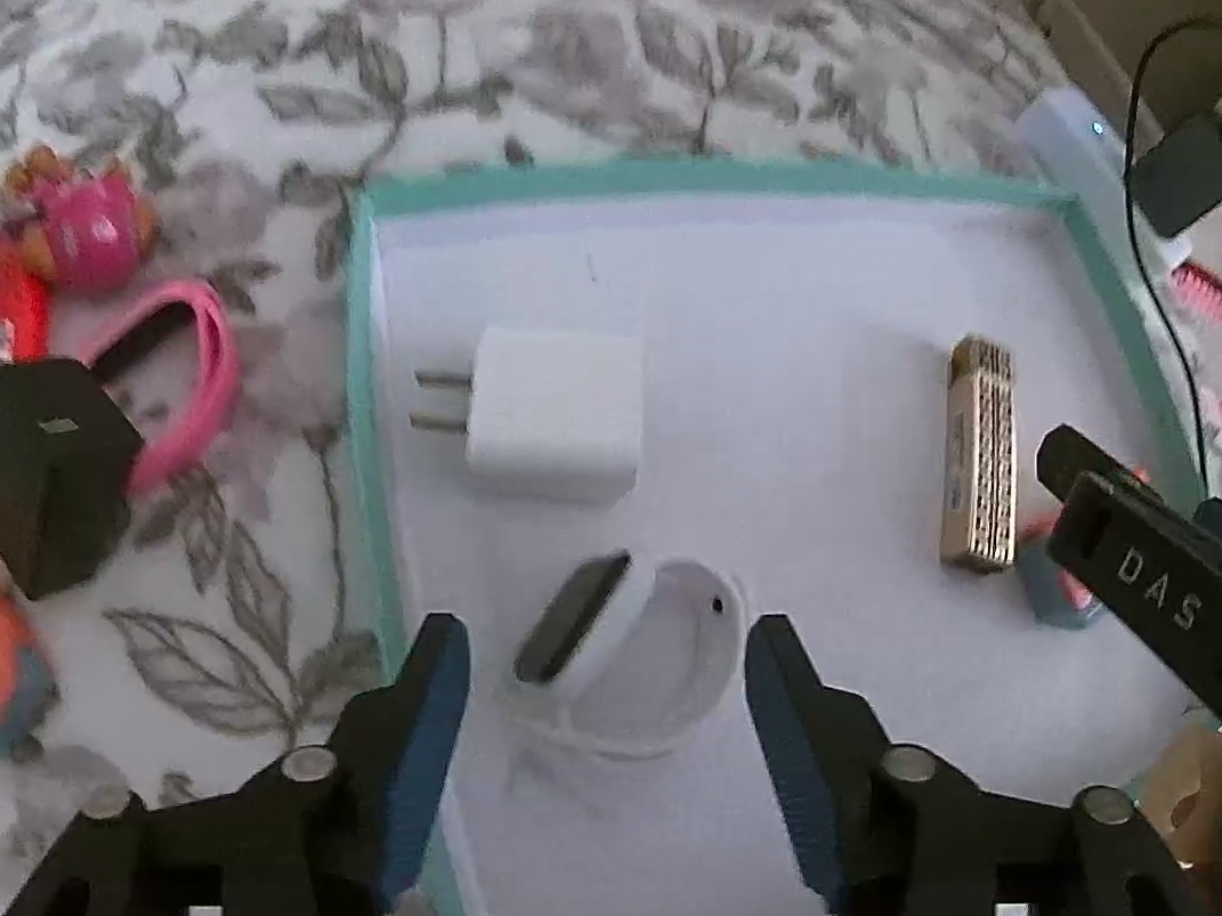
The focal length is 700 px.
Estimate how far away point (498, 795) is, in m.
0.158
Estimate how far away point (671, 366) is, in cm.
20.5
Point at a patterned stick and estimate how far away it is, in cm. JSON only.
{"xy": [982, 469], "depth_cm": 19.6}
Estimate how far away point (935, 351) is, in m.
0.227
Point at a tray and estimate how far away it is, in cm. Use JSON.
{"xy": [366, 400], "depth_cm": 16.1}
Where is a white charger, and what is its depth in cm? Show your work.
Position in the image: (555, 418)
Endpoints: (520, 494), (533, 331)
Size in pixels = √((533 - 520)² + (494 - 331)²) = 164 px
Real size ≈ 4.1 cm
Depth = focal length × real size / size in pixels = 700 × 4.1 / 164 = 17.5 cm
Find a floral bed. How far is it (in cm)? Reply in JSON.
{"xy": [492, 1], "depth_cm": 25.3}
